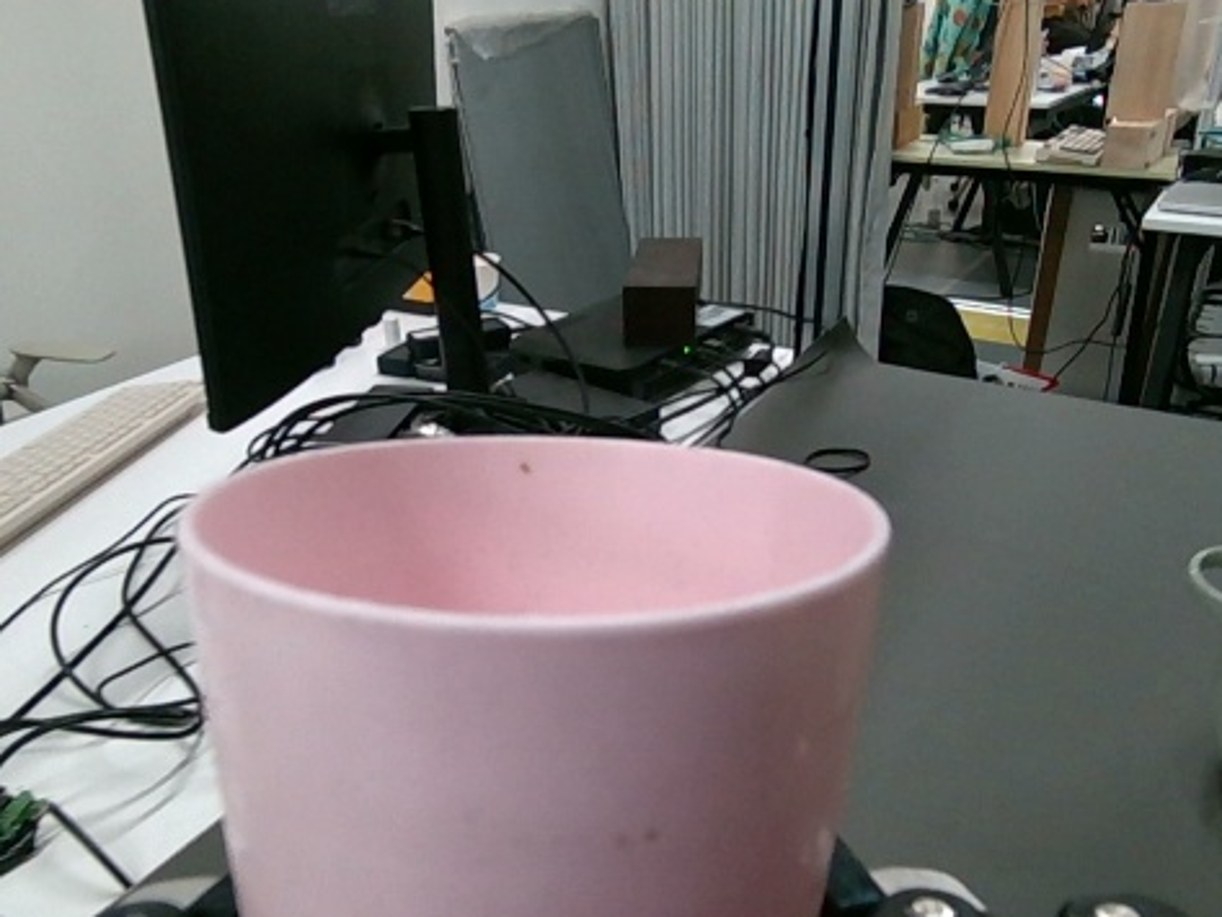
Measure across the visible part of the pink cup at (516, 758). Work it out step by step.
Real span ≈ 7.4 cm
Opposite edges: (220, 758), (848, 758)
Apparent span = 848 - 220 = 628 px
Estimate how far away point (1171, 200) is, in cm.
198.0
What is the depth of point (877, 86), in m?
2.16
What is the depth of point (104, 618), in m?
0.76
